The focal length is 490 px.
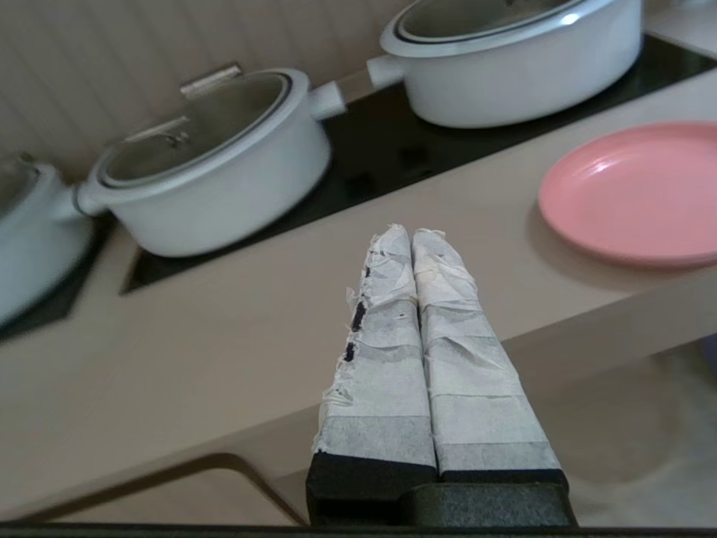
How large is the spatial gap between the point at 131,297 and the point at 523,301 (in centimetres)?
48.5

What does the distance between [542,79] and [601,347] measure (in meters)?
0.326

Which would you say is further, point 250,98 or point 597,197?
point 250,98

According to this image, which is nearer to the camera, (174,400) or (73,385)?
(174,400)

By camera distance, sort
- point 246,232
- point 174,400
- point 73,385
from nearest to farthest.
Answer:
point 174,400
point 73,385
point 246,232

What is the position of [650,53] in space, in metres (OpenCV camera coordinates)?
(0.391, -0.288, 0.641)

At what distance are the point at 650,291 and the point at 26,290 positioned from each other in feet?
2.569

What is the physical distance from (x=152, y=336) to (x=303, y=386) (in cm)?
22.9

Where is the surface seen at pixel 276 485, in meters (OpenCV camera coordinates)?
(-0.080, 0.211, 0.474)

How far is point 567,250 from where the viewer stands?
1.409 feet

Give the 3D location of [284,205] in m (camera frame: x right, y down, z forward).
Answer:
(-0.094, -0.080, 0.625)

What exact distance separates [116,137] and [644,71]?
0.894 metres

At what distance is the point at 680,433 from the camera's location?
67.7 cm

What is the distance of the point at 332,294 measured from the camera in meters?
0.497

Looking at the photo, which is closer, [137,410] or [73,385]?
[137,410]

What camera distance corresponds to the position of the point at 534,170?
537 millimetres

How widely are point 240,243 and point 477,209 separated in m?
0.303

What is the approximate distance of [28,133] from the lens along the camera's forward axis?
3.038 feet

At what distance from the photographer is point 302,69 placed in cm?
91.0

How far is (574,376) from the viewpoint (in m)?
0.442

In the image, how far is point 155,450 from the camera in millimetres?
425

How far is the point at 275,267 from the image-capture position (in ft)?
1.868

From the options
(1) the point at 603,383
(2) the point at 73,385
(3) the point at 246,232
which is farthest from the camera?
(1) the point at 603,383
